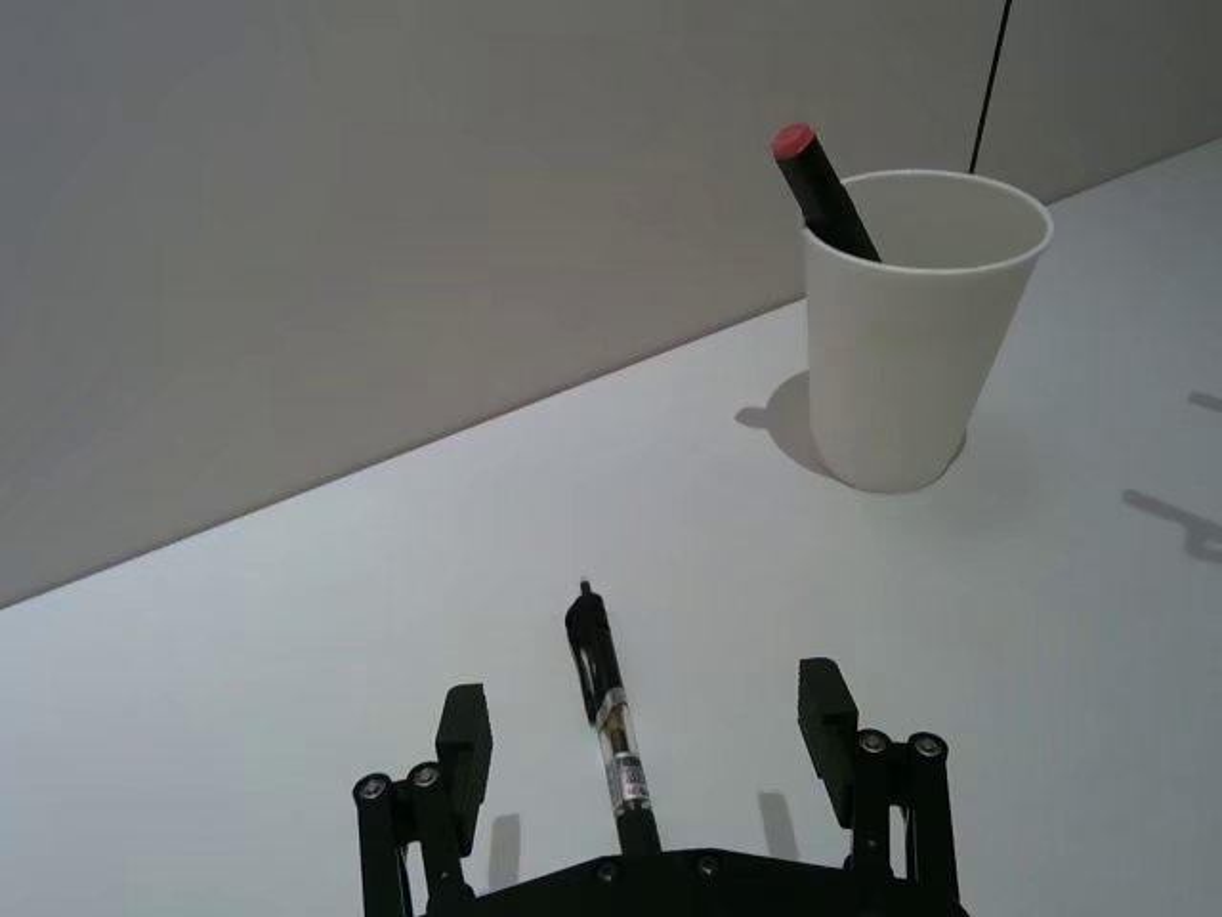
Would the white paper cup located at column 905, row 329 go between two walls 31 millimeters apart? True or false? False
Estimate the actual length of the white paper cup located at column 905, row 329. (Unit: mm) 130 millimeters
